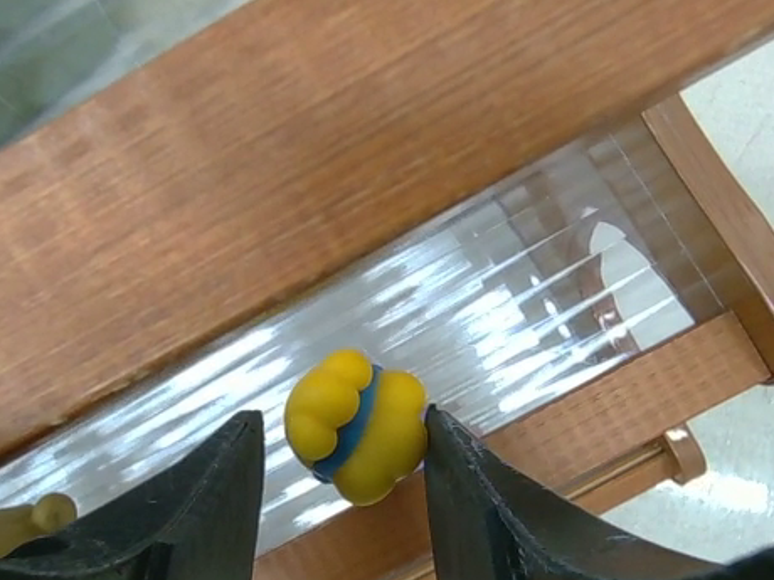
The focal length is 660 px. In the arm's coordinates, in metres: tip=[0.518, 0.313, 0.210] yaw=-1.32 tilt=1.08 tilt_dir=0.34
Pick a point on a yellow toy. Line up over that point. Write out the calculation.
Yellow toy: at (354, 416)
Going straight down, the gripper lands at: (340, 422)
Offset right in the image ~ 0.005 m
Offset up in the image ~ 0.000 m
Image right, in the arm's axes = (cos(yaw), sin(yaw)) = (cos(-1.32), sin(-1.32)) = (0.248, -0.969)
Image up, in the arm's axes = (-sin(yaw), cos(yaw)) = (0.969, 0.248)
Move = offset right * image right + offset up * image up = 0.005 * (0.248, -0.969) + 0.000 * (0.969, 0.248) = (0.001, -0.005) m
Goal = tip + move = (0.518, 0.313) + (0.001, -0.005) = (0.519, 0.308) m
Length of the move = sqrt(0.001**2 + (-0.005)**2) = 0.005 m
Lined up already (within 0.02 m)? 0.005 < 0.02, so yes
